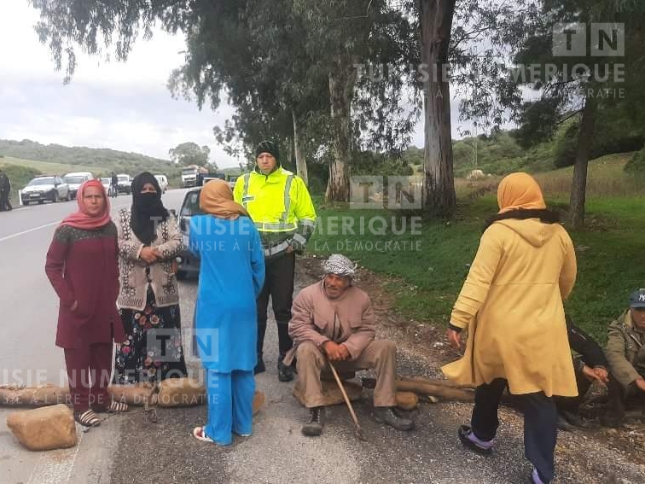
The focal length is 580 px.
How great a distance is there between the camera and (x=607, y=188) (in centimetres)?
1793

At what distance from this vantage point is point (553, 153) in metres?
30.0

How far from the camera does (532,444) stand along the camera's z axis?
337 centimetres

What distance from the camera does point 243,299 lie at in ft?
12.8

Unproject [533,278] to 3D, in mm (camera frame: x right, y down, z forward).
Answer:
(1191, 208, 3355)

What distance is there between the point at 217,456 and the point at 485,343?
1.81 meters

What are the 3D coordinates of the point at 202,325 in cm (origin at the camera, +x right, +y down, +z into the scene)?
(-82, 57, 389)

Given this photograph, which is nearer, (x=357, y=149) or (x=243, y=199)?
(x=243, y=199)

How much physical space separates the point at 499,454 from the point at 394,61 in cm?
1074

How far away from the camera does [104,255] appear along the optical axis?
13.3 ft

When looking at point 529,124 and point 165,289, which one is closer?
point 165,289

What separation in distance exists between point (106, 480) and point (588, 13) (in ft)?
20.7

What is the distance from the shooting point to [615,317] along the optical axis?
6255 millimetres

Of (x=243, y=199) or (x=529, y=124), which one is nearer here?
(x=243, y=199)

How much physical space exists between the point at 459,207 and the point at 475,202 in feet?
3.72

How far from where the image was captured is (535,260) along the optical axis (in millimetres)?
3347

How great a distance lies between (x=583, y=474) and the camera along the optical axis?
11.8 ft

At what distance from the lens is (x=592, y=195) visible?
17.3m

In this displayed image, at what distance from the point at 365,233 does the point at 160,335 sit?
28.9 ft

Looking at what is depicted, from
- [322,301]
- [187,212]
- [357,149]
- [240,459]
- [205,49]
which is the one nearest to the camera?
[240,459]

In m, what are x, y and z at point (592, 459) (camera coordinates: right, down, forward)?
(1.71, 1.38, 3.78)

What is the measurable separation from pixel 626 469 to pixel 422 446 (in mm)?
1219

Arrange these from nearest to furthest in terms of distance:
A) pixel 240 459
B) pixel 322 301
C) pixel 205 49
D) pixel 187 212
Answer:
pixel 240 459 < pixel 322 301 < pixel 187 212 < pixel 205 49
